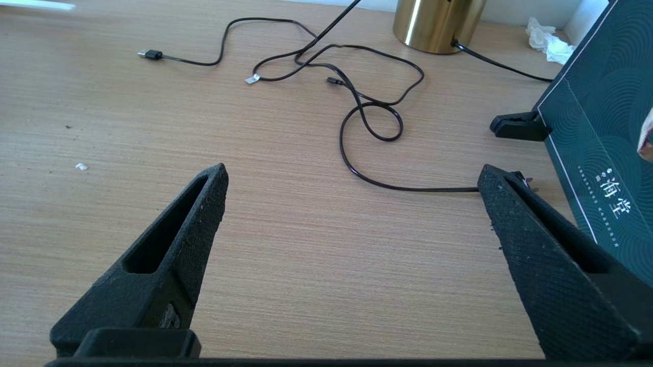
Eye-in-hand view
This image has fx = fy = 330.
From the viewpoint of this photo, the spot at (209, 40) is 0.462 m away.
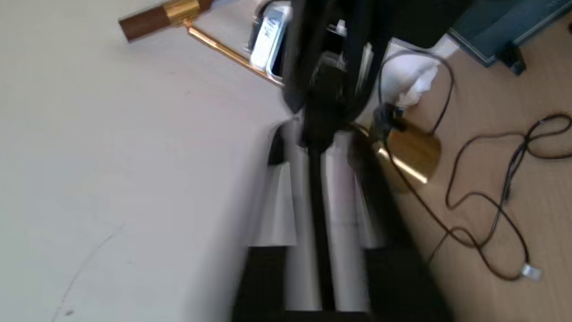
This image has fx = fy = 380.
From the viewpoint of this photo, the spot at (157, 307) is 0.413 m away.
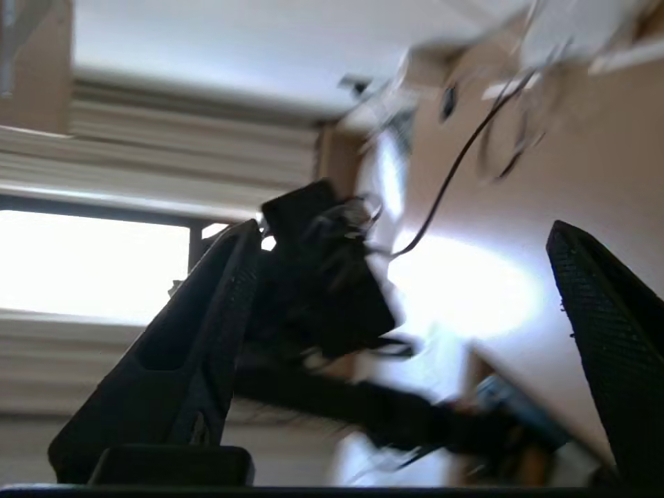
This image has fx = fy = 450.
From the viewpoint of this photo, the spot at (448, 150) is 0.967 m away.
